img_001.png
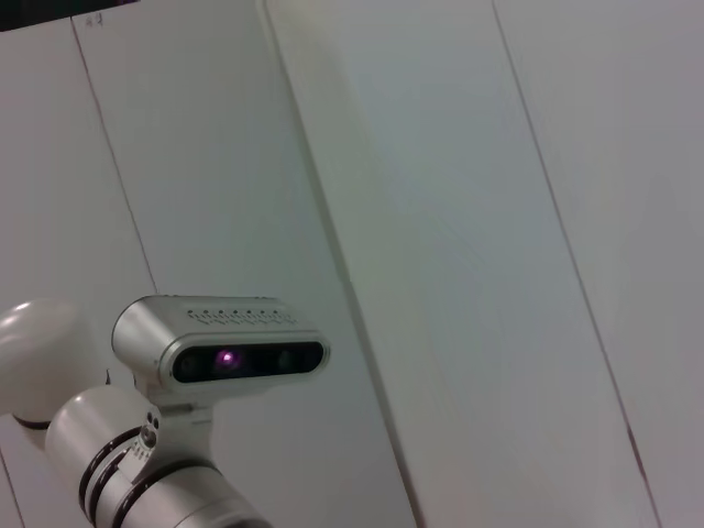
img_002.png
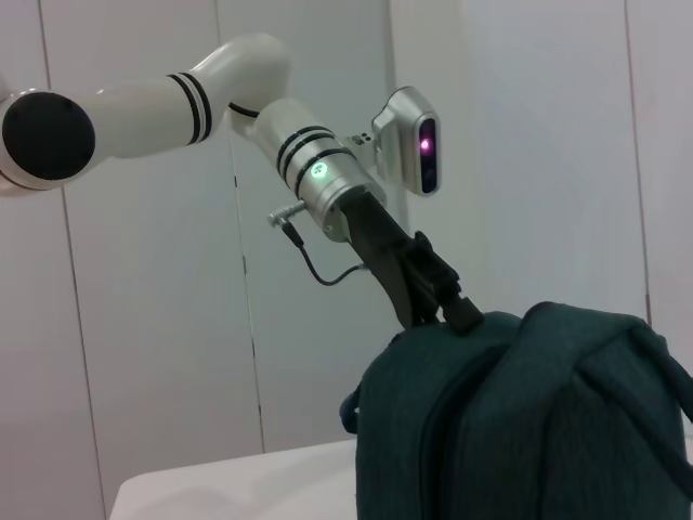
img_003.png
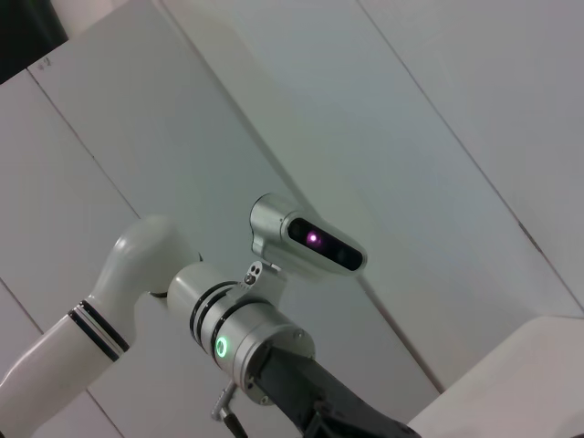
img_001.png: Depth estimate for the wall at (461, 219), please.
785 millimeters.
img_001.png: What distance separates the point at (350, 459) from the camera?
1378 millimeters.
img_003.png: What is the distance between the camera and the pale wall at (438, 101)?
682 millimeters.
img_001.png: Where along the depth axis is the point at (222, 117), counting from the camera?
1358 millimeters.
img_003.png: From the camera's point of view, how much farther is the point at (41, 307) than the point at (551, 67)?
922 millimeters.
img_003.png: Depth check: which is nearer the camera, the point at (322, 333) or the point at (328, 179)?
The point at (328, 179).
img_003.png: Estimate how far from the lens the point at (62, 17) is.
2839 millimeters.
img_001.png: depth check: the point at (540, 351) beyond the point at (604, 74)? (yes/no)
Yes.
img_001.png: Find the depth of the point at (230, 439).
1355 millimeters.
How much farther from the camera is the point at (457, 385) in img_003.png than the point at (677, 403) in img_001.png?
232 millimeters.
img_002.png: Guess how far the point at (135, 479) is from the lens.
723 millimeters.
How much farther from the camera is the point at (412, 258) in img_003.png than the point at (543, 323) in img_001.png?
381 millimeters.
